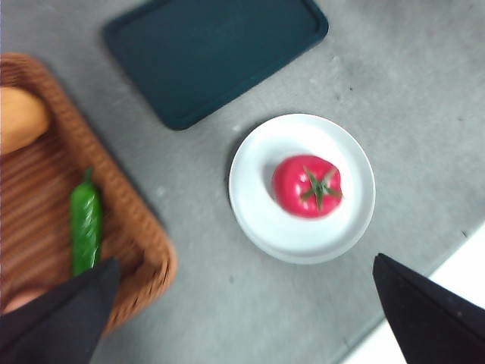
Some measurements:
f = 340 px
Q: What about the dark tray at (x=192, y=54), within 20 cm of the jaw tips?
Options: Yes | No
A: No
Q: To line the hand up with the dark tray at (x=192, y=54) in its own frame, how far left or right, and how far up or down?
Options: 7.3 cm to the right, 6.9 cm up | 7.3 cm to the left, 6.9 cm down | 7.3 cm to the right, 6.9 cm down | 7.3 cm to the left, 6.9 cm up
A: 7.3 cm to the left, 6.9 cm up
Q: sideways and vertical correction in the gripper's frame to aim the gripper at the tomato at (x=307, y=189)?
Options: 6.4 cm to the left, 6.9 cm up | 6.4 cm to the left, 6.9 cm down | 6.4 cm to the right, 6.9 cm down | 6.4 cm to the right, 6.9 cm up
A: 6.4 cm to the right, 6.9 cm down
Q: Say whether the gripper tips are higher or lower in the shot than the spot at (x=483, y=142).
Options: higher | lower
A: lower
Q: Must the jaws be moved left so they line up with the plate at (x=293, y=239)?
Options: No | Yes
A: No
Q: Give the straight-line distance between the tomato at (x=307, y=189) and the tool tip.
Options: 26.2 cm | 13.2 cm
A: 26.2 cm
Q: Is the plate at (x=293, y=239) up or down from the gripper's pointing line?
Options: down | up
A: down
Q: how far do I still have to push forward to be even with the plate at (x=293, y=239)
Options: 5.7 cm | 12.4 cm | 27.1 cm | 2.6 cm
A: 27.1 cm
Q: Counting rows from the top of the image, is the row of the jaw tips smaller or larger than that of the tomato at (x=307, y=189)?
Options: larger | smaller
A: larger
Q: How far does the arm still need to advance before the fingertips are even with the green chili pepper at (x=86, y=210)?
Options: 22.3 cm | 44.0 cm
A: 22.3 cm
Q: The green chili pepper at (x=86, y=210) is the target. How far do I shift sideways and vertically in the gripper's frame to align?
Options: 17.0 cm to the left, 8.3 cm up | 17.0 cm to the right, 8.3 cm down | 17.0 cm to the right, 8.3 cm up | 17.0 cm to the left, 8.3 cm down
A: 17.0 cm to the left, 8.3 cm down
